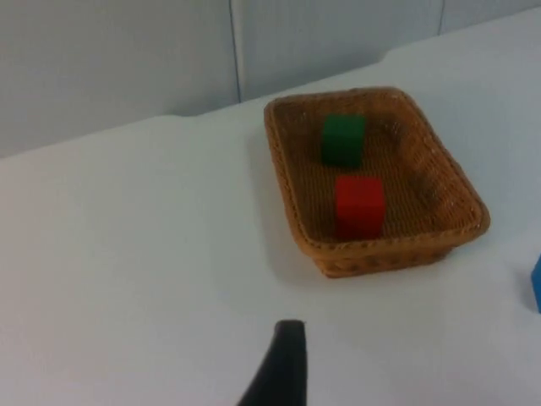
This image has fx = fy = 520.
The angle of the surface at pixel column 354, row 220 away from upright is 1 deg.
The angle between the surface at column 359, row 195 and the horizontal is 1 deg.
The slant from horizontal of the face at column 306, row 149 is 2 deg.
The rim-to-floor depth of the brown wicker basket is 5.6 cm.
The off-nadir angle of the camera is 48 deg.
